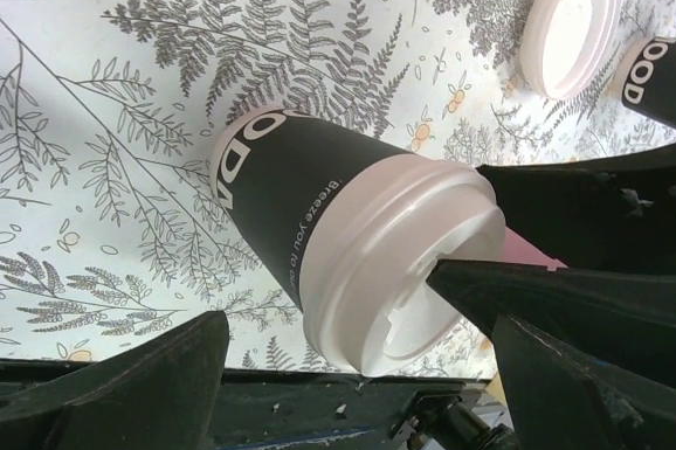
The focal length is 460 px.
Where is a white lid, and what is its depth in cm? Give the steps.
Pixel: (412, 212)
Edge pixels: (329, 359), (459, 164)
Apparent size = √((459 − 329)² + (359 − 164)²) = 234 px
Actual size ≈ 7.9 cm
Depth = focal length × actual size ÷ apparent size = 460 × 7.9 ÷ 234 = 15.5 cm
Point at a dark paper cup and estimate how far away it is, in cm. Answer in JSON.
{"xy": [671, 81], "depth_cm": 40.6}
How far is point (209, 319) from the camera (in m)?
0.135
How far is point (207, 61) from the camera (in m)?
0.191
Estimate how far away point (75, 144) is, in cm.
17.5
